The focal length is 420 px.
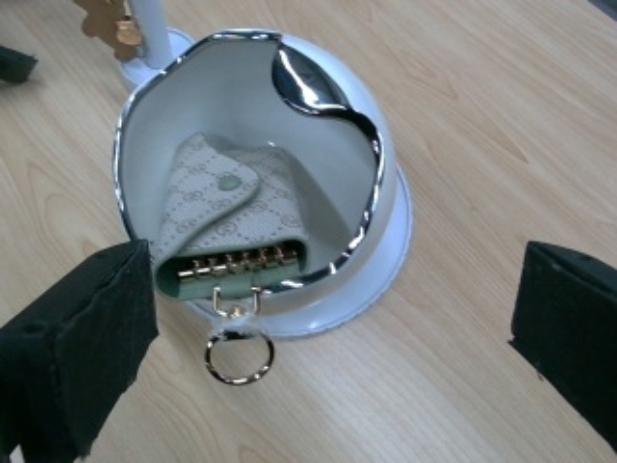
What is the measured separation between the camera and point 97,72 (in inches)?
11.93

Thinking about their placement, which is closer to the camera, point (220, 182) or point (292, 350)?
point (220, 182)

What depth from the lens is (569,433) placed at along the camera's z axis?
244mm

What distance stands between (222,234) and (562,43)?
36.0 centimetres

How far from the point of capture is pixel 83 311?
6.4cm

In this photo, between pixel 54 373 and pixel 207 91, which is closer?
pixel 54 373

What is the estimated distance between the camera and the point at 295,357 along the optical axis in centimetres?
24.3

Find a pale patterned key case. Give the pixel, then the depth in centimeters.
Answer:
(226, 218), 17.8 centimeters

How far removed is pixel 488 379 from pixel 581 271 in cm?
20.1

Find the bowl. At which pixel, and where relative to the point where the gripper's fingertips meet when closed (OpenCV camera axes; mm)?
(390, 193), offset (30, -23, 70)

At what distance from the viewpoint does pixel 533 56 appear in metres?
0.356

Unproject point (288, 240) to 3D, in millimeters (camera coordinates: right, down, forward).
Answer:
(-9, 4, 174)

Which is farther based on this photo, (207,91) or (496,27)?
(496,27)

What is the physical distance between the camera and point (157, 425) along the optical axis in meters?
0.222

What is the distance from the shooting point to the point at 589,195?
1.011 ft

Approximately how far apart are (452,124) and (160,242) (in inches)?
9.54

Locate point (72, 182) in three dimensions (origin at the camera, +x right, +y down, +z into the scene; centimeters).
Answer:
(-15.5, -3.2, 26.9)

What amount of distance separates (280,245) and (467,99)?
0.775ft

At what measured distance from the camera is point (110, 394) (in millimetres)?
72
